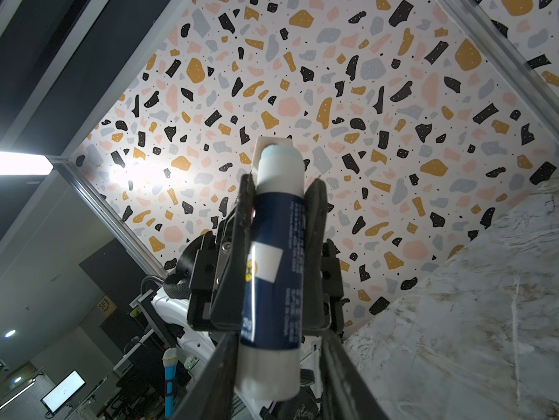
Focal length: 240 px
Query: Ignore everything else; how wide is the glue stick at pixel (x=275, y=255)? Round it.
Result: 2 centimeters.
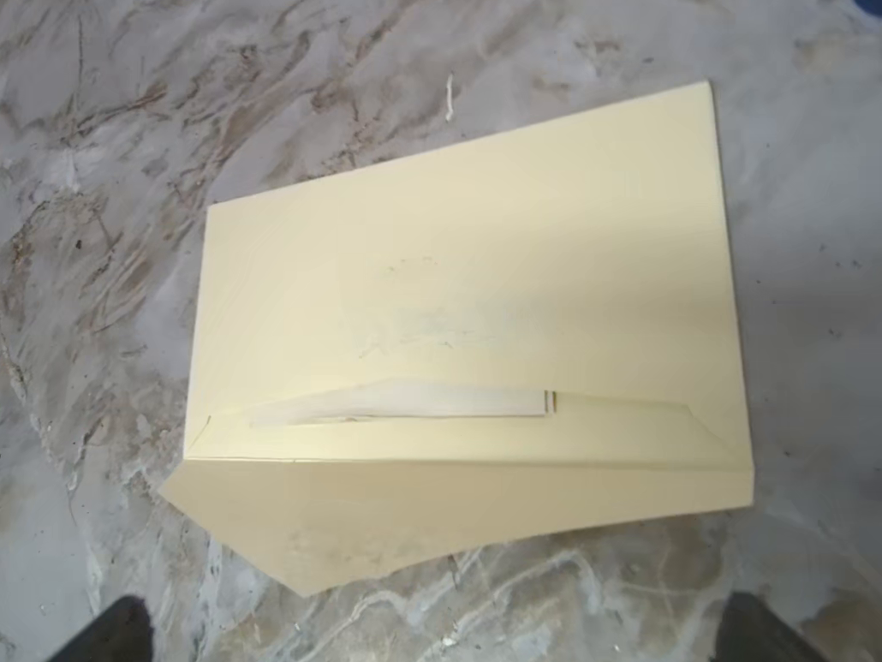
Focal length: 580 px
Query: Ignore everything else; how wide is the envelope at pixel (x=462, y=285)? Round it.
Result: 13 centimeters.
